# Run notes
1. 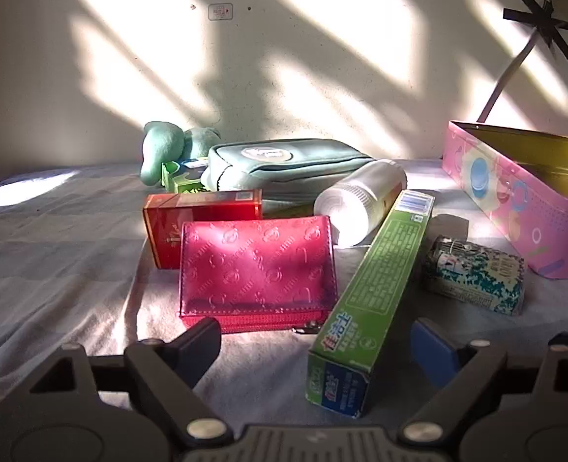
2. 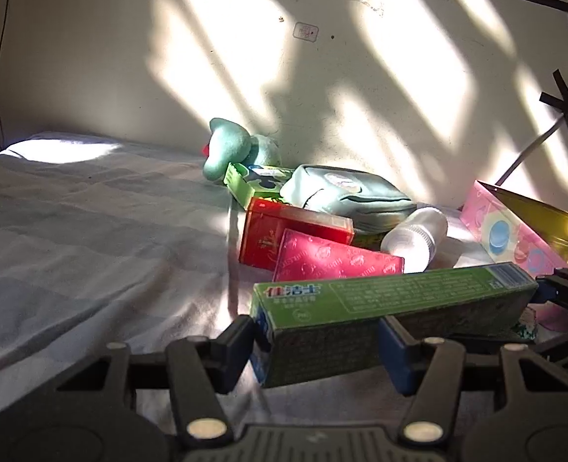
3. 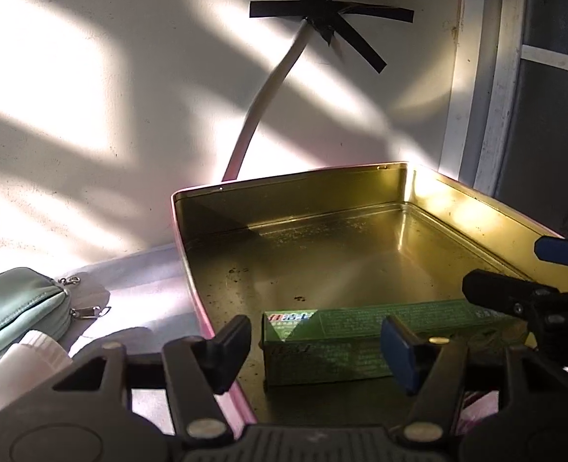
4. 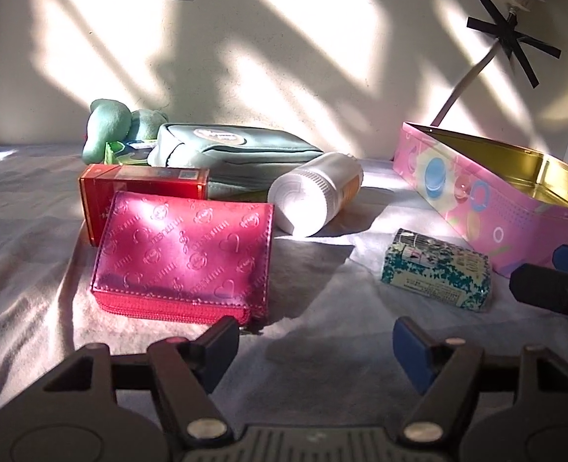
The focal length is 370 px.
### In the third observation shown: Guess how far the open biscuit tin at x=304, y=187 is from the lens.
16.6 inches

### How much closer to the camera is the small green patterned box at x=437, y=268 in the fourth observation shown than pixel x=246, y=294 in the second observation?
2.3 inches

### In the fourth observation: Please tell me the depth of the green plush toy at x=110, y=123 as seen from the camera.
14.3 inches

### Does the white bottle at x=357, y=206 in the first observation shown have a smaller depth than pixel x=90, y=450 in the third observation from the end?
no

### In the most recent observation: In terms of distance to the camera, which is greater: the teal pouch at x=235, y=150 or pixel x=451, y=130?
pixel x=451, y=130

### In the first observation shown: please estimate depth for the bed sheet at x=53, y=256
11.7 inches

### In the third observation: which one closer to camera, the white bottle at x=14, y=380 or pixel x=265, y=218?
the white bottle at x=14, y=380

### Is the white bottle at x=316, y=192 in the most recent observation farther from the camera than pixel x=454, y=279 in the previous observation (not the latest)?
no

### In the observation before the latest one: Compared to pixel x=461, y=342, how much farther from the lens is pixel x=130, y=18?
7.5 inches

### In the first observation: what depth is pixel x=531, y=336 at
7.8 inches

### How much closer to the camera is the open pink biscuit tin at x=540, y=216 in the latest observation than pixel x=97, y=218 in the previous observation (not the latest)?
4.8 inches

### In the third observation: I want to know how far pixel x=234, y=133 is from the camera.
15.5 inches

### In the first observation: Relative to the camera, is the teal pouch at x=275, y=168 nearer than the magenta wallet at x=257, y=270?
no

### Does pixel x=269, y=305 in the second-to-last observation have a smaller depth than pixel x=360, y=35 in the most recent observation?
yes

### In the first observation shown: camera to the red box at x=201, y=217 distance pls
10.1 inches

